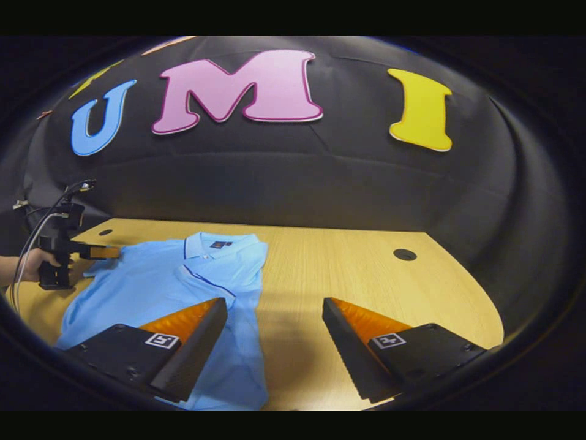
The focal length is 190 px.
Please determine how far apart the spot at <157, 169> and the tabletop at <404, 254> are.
about 27.8 inches

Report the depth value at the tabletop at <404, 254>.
about 15.2 inches

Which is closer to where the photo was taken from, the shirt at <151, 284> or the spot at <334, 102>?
the shirt at <151, 284>

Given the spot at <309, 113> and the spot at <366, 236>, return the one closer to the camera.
the spot at <309, 113>

